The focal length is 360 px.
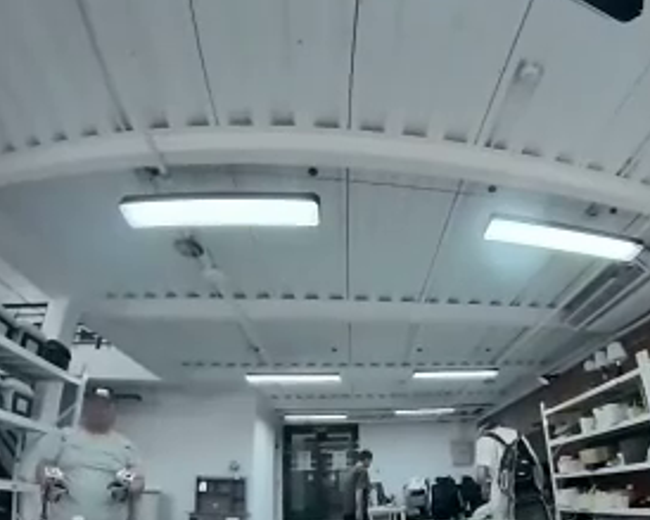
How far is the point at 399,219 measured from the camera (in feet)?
8.64

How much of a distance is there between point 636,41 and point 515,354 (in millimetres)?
4195

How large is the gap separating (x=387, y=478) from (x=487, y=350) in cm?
256.4

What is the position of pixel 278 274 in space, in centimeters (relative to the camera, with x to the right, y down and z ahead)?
(-41.6, 12.3, 336.6)

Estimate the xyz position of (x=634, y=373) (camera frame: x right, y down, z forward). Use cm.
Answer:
(259.2, 89.2, 215.5)

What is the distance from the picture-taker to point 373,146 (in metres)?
1.97

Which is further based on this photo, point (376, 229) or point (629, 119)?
point (376, 229)

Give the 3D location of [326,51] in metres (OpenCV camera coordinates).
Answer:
(-0.042, -0.991, 1.701)

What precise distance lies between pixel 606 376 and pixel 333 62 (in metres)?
3.68

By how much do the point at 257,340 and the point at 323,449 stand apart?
221.2cm

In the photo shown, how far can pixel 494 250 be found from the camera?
9.139 feet

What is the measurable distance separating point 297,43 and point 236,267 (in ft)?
6.67

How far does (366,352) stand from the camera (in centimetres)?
470.1

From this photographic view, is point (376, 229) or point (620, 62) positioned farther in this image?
point (376, 229)

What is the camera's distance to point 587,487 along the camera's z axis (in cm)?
289.7

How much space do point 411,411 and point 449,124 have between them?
13.885 feet

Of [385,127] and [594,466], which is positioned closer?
[385,127]

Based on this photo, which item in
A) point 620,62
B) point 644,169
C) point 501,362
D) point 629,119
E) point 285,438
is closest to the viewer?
point 620,62

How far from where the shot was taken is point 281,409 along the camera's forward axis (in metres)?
5.43

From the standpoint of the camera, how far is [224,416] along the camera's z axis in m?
5.36

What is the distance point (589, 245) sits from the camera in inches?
76.06

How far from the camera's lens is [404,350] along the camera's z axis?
15.105 ft

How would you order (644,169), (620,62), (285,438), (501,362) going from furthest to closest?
(285,438) > (501,362) > (644,169) > (620,62)
